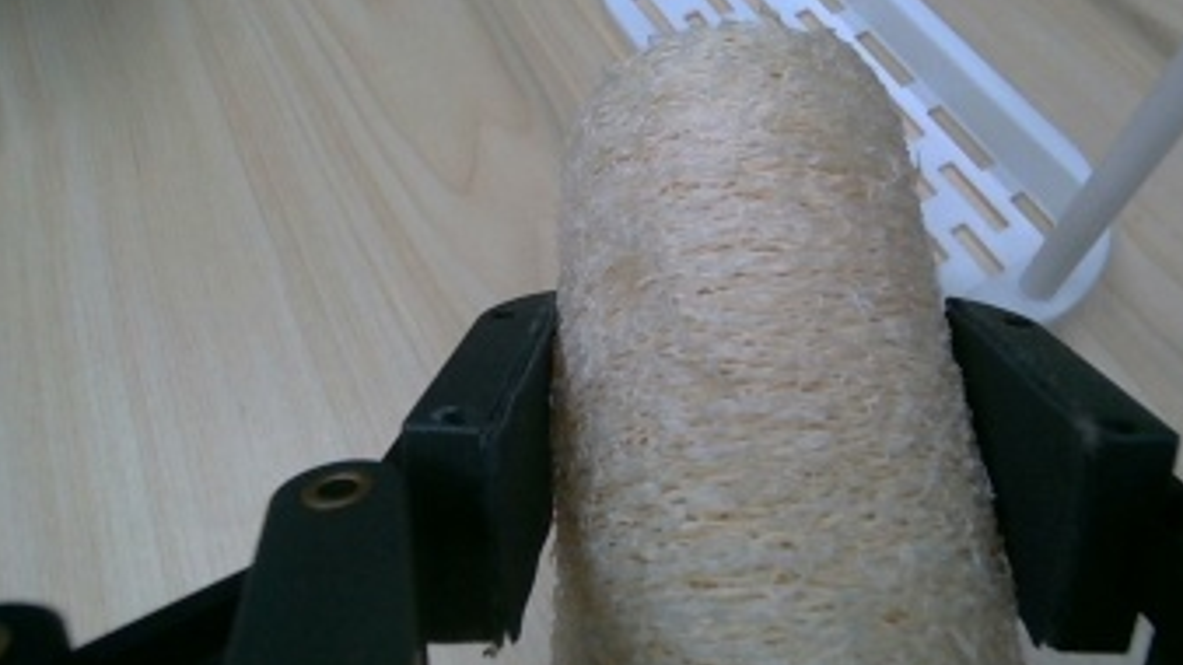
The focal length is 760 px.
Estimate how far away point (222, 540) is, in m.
0.155
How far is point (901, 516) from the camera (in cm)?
7.1
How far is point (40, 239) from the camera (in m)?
0.195
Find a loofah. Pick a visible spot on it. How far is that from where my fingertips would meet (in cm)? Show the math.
Where the fingertips would meet: pixel (734, 352), depth ~ 11.2 cm
Loofah: pixel (785, 582), depth ~ 6.7 cm
Ahead = object depth - fingertip depth = 6.7 - 11.2 = -4.5 cm
Right of the fingertips ~ 0.1 cm
Down from the fingertips ~ 1.7 cm
Distance = sqrt(ahead**2 + right**2 + down**2) = sqrt((-4.5)**2 + 0.1**2 + 1.7**2) = 4.8 cm
